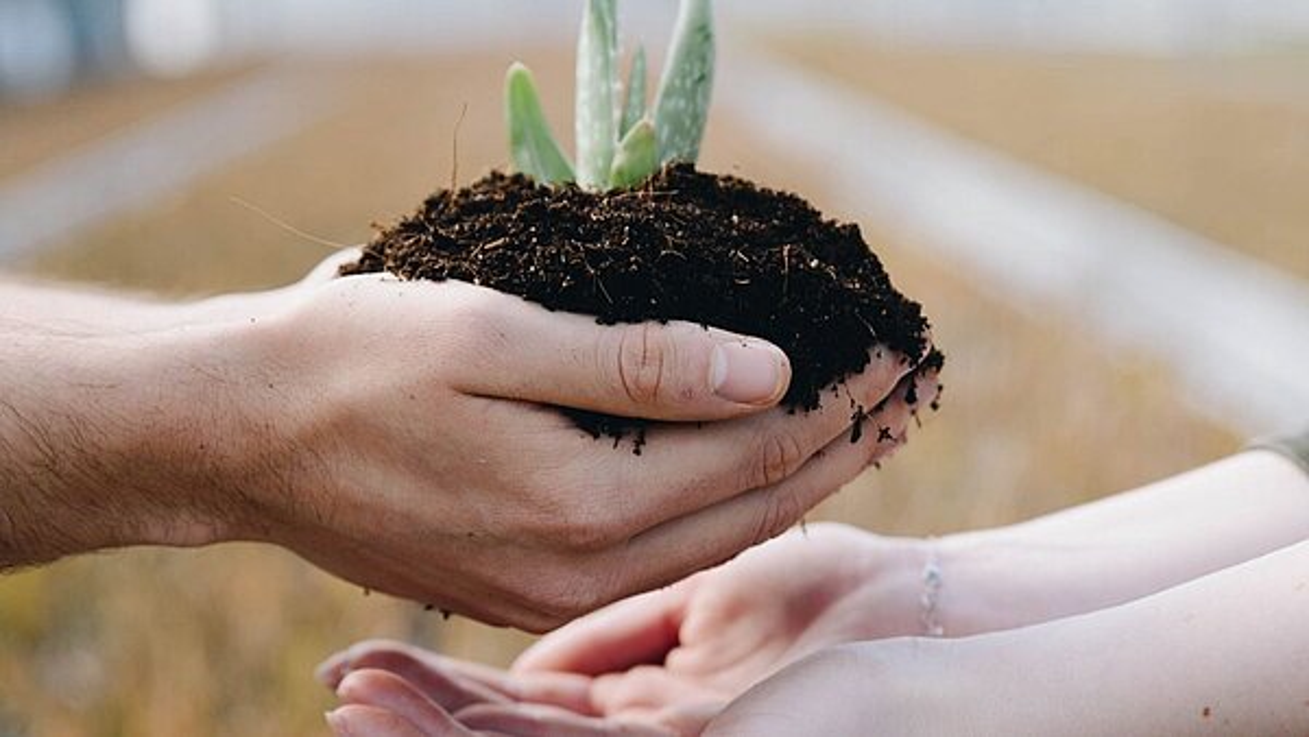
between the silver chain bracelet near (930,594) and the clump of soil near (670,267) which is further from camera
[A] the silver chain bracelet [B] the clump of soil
[A] the silver chain bracelet

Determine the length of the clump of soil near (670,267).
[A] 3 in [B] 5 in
[B] 5 in

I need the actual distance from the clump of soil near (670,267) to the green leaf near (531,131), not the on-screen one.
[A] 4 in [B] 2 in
[A] 4 in

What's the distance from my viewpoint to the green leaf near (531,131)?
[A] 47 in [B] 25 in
[B] 25 in

